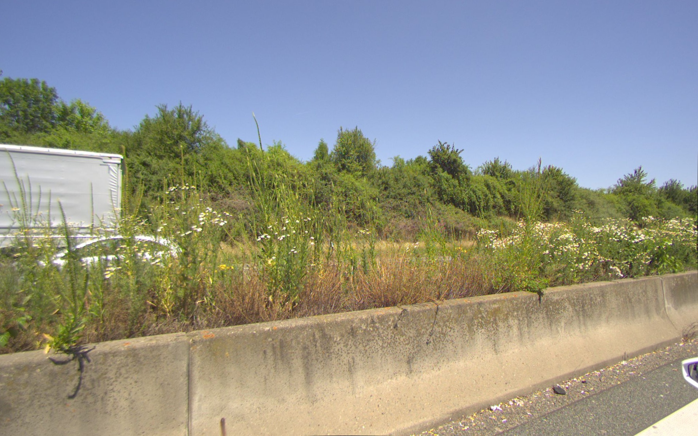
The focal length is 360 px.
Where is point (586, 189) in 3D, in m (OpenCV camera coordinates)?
(33.46, -4.23, 50.98)

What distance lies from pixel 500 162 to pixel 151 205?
4725 centimetres

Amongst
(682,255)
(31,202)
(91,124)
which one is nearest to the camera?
(31,202)

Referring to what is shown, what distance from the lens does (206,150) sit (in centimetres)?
2682

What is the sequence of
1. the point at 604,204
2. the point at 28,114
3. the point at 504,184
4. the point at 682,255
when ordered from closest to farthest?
the point at 682,255
the point at 28,114
the point at 504,184
the point at 604,204

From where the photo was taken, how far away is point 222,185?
85.0 ft

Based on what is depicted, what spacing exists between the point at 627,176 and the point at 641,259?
7276 centimetres

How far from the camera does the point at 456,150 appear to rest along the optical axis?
125 ft

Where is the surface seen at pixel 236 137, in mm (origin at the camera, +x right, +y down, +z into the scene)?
(-11322, -7812, 35068)

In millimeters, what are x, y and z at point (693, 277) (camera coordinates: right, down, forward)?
(5397, 869, 5658)

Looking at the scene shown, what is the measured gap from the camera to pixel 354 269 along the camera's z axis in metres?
3.83

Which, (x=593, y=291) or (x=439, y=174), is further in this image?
(x=439, y=174)

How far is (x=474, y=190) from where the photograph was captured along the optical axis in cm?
3730

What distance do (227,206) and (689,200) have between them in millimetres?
86770

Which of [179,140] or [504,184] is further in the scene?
[504,184]

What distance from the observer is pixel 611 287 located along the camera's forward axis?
4290mm

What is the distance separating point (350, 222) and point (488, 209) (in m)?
19.7

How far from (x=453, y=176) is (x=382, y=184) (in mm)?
9807

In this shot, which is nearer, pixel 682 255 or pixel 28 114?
pixel 682 255

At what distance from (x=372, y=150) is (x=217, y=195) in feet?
64.8

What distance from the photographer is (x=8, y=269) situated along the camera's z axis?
2.19 meters

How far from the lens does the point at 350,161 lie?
3291 centimetres

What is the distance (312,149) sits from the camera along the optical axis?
1390 inches
